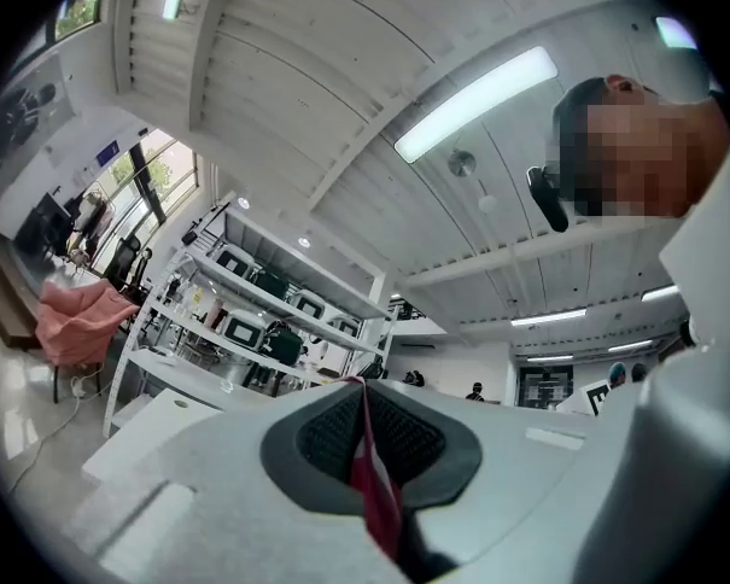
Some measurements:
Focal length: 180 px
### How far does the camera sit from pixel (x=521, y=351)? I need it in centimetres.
416.7 centimetres.

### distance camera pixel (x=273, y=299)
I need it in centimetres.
126.5 centimetres.

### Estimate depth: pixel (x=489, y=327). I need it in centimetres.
354.9 centimetres.

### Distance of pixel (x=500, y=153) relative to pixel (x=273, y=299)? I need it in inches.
88.1 inches.

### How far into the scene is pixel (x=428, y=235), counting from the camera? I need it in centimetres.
224.8 centimetres.

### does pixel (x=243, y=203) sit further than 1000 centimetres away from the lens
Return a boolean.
False

